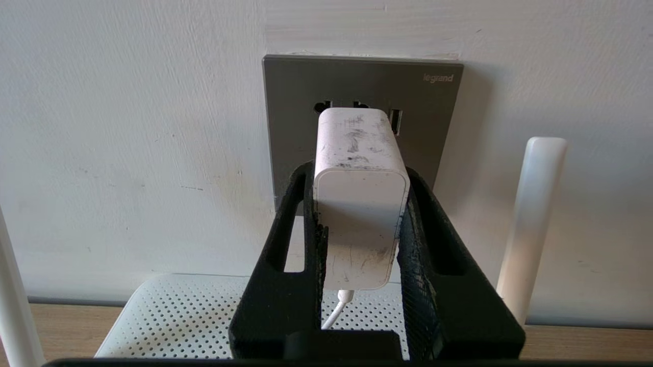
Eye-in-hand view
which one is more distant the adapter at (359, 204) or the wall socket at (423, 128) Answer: The wall socket.
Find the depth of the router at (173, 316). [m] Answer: 0.221m.
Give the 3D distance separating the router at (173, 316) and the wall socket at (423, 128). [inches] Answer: 7.8in.
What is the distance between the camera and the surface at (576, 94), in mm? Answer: 168mm.
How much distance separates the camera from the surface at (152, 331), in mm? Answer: 212mm.
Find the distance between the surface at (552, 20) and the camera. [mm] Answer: 151mm.
